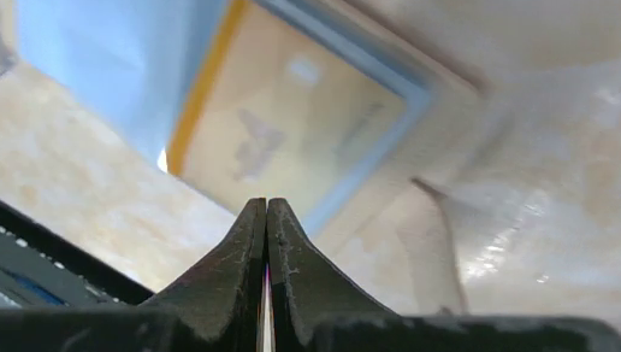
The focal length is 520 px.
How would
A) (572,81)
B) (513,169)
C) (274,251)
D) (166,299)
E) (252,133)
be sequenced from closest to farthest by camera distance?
(166,299) < (274,251) < (572,81) < (513,169) < (252,133)

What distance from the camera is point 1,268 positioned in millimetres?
408

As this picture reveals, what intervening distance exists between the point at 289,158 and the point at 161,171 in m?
0.079

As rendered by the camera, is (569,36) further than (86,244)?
No

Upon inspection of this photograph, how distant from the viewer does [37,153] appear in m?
0.266

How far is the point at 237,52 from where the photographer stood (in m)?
0.151

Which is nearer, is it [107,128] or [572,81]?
[572,81]

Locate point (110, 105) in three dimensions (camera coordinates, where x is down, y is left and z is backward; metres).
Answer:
(-0.028, 0.079, -0.198)

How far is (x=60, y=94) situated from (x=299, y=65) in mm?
130

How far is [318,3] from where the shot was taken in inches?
5.38

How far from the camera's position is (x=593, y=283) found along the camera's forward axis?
162 millimetres

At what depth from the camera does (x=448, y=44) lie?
0.427 ft

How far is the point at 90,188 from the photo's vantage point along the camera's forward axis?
10.41 inches

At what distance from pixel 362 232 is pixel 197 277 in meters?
0.110

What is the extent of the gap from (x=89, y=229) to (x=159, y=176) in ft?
0.319

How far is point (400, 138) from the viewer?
0.154 meters

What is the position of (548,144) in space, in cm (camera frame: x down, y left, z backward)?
(-0.8, -6.1, -13.7)

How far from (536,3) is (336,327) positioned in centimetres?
10.6

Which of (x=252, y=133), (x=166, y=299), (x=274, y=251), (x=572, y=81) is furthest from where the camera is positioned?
(x=252, y=133)

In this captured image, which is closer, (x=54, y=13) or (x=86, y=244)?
(x=54, y=13)

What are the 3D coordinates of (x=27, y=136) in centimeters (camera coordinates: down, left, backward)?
(-2.0, 14.6, -25.8)

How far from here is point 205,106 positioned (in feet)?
0.558

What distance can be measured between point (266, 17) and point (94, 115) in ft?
0.375
